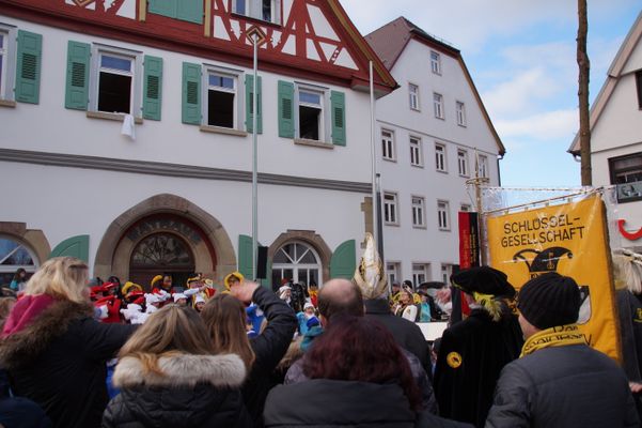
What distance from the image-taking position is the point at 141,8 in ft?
43.4

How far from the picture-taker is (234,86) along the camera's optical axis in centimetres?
1461

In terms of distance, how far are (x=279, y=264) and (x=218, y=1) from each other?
717 cm

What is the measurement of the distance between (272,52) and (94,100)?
504 cm

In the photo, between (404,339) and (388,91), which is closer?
(404,339)

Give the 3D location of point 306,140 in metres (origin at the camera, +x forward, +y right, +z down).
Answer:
(15.05, -0.41, -2.03)

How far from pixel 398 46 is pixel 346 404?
78.1 feet

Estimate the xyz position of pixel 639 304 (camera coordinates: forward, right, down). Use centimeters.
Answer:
(402, 235, 67)

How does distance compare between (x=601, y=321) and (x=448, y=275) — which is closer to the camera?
(x=601, y=321)

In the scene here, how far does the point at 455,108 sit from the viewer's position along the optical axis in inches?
1008

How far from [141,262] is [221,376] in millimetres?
11606

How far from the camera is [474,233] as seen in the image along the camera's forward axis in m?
4.93

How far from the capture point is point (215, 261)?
1355cm

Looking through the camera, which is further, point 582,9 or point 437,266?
point 437,266

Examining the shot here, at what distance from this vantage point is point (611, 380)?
6.99 ft

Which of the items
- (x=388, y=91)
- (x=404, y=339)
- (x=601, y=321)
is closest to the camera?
(x=404, y=339)

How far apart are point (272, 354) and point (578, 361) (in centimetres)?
137

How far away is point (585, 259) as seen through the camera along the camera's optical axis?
4.11 metres

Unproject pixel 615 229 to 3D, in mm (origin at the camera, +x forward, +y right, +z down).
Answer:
(4152, 2253, 118)

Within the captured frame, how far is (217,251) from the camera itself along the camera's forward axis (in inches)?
528

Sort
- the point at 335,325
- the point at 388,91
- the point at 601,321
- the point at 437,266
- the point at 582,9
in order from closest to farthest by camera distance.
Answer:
1. the point at 335,325
2. the point at 601,321
3. the point at 582,9
4. the point at 388,91
5. the point at 437,266

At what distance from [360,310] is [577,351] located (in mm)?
1092

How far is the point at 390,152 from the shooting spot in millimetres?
21969
